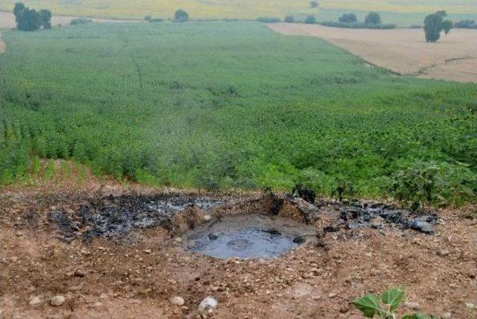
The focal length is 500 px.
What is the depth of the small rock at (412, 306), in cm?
636.3
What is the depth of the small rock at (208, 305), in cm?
645.7
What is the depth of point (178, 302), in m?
6.570
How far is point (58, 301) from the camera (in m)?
6.426
